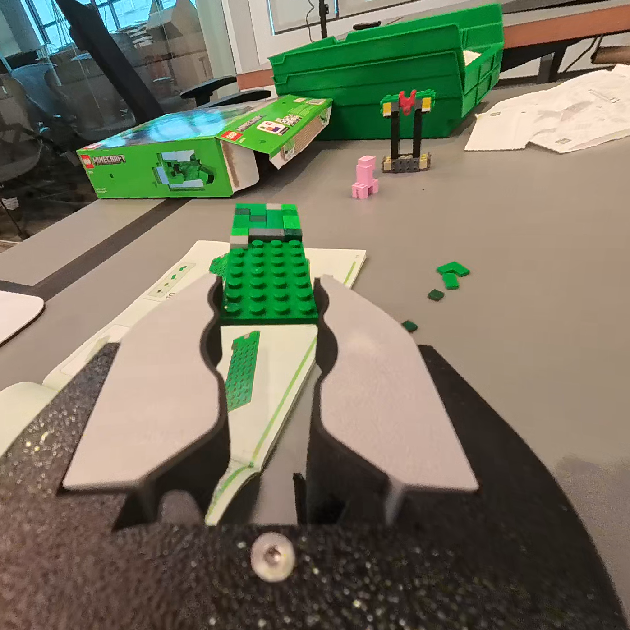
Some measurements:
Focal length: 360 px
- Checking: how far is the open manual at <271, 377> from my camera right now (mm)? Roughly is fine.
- 218 mm.
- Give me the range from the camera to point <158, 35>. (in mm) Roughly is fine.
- 3404 mm.
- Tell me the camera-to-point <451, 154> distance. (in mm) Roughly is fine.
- 471 mm.
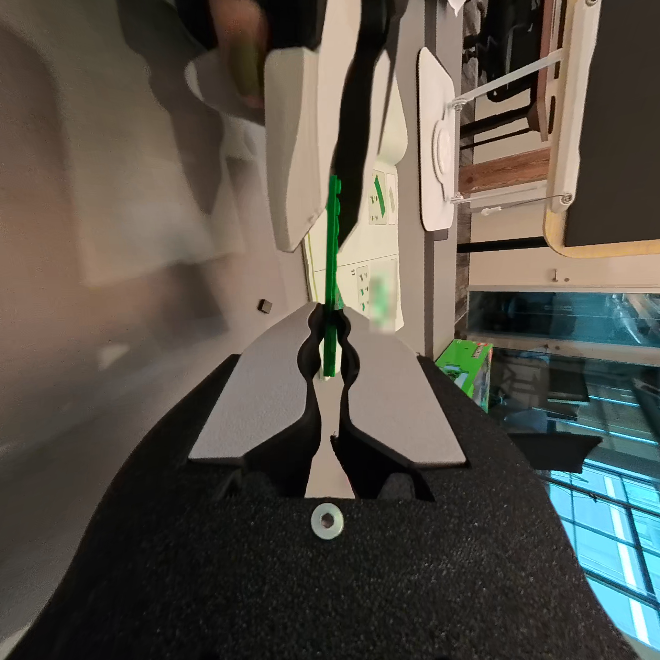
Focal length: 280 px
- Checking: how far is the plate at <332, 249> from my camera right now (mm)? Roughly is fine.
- 124 mm.
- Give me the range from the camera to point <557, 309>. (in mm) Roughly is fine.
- 3198 mm.
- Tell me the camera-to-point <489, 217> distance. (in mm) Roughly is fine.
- 3302 mm.
